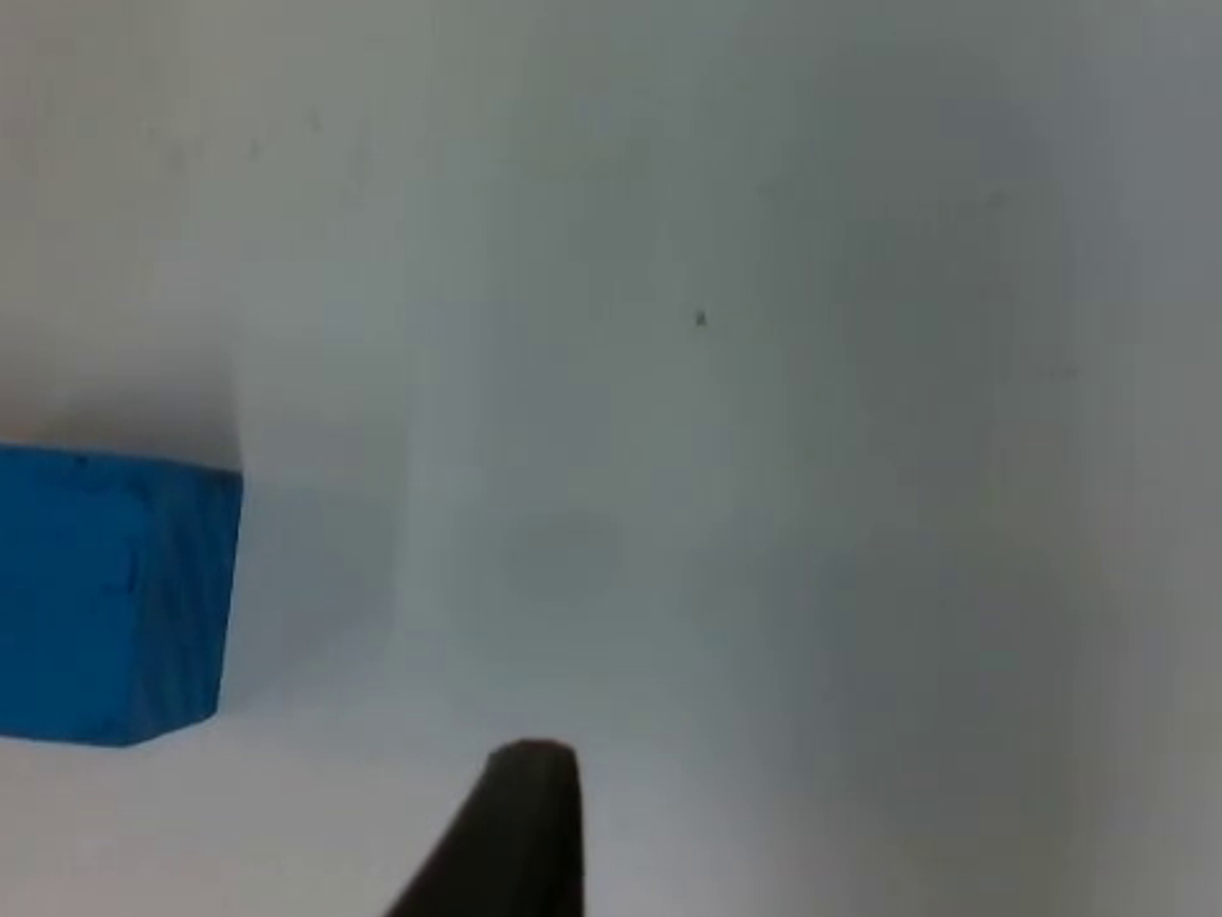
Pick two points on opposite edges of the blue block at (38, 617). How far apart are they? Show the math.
True size ≈ 4.7 cm
Opposite edges: (25, 735), (57, 452)
Size in pixels = √((57 − 25)² + (735 − 452)²) = 285 px
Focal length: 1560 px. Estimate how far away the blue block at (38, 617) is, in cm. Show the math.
Distance = focal length × true size ÷ size in pixels = 1560 × 4.7 ÷ 285 = 25.7 cm
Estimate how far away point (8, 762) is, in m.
0.309
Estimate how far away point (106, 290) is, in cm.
31.9
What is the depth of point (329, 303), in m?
0.317
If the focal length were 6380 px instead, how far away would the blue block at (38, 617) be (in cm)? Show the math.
Distance = focal length × true size ÷ size in pixels = 6380 × 4.7 ÷ 285 = 105.2 cm
